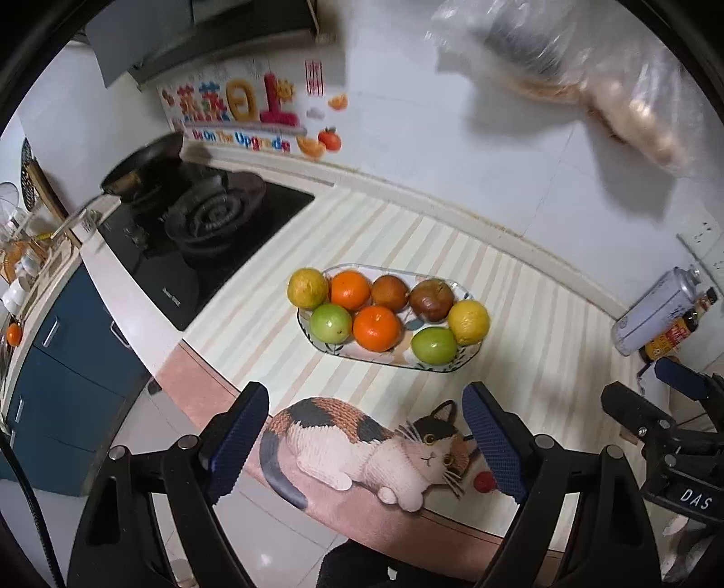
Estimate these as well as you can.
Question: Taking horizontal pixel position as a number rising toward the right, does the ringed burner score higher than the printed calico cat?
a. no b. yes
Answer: a.

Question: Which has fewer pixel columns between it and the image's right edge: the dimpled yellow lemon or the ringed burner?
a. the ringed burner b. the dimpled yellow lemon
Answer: b.

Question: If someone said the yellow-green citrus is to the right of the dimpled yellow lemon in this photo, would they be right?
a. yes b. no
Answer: b.

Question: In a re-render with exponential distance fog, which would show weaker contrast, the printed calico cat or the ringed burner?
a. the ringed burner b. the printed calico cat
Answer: a.

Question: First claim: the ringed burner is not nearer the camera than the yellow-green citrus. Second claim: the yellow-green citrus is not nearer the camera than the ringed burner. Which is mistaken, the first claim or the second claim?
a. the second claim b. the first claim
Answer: a.

